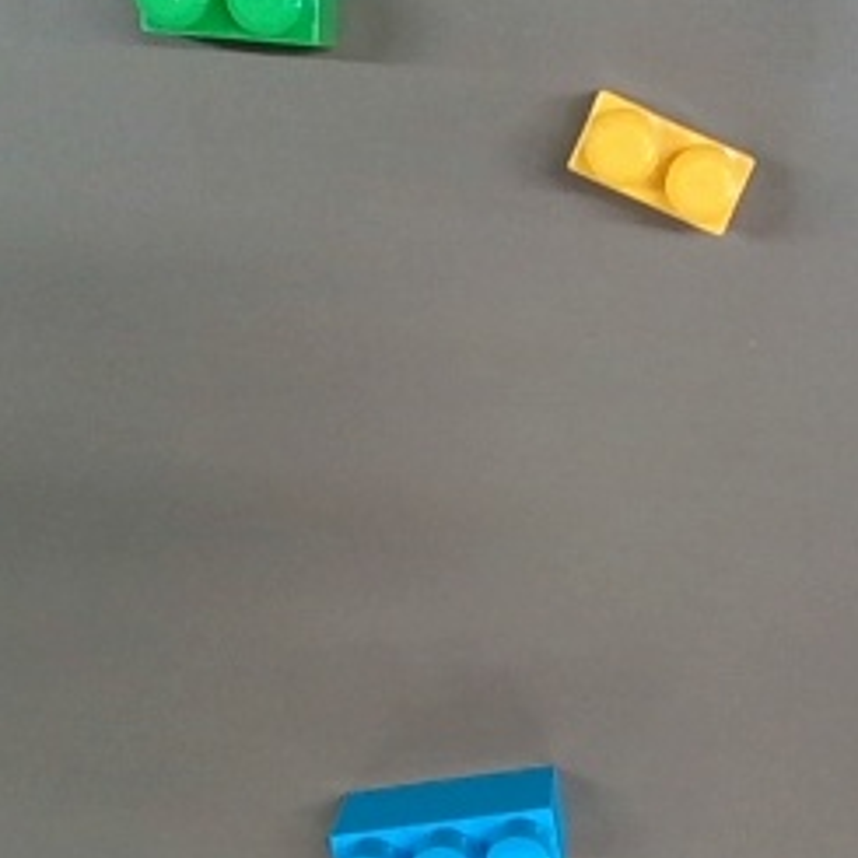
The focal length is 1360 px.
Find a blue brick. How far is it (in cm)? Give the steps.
Position in the image: (450, 835)
Opposite edges: (332, 857), (565, 826)
Span in the image = sqrt((565 - 332)^2 + (857 - 826)^2) = 235 px
Real span: about 9.6 cm
Depth = focal length * real span / span in the image = 1360 * 9.6 / 235 = 55.6 cm
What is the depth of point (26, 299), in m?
0.54
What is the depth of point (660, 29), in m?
0.52
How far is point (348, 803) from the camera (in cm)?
58.9
